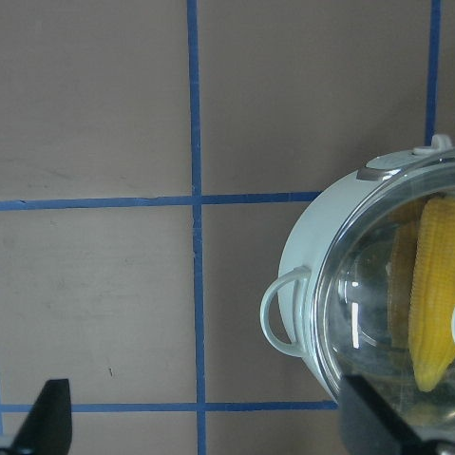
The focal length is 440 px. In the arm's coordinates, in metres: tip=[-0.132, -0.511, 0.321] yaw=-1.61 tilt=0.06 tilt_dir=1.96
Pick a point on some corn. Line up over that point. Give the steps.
Corn: at (442, 258)
Going straight down, the gripper lands at: (194, 243)
Error right in the picture ≈ 0.213 m
Error up in the picture ≈ 0.000 m
Picture right, in the arm's axes = (cos(yaw), sin(yaw)) = (cos(-1.61), sin(-1.61)) = (-0.039, -0.999)
Picture up, in the arm's axes = (-sin(yaw), cos(yaw)) = (0.999, -0.039)
Move = error right × picture right + error up × picture up = 0.213 × (-0.039, -0.999) + 0.000 × (0.999, -0.039) = (-0.008, -0.213) m
Goal = tip + move = (-0.132, -0.511) + (-0.008, -0.213) = (-0.140, -0.724) m
Distance to move = √((-0.008)² + (-0.213)²) = 0.213 m
Lined up to begin with (within 0.02 m)? 0.213 ≥ 0.02, so no
